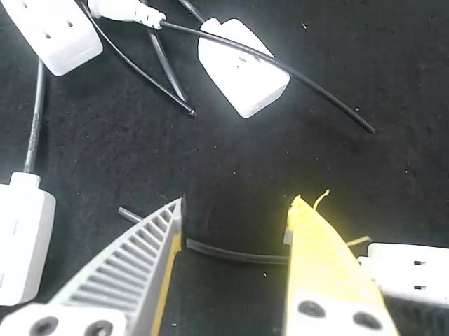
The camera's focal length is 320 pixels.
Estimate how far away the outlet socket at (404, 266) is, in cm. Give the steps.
True size ≈ 2.7 cm
Endpoints: (401, 299), (407, 244)
Apparent size = √((407 - 401)² + (299 - 244)²) = 55 px
Distance = focal length × true size / apparent size = 320 × 2.7 / 55 = 15.7 cm
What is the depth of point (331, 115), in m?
0.19
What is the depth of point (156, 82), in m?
0.17
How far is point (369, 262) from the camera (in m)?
0.17
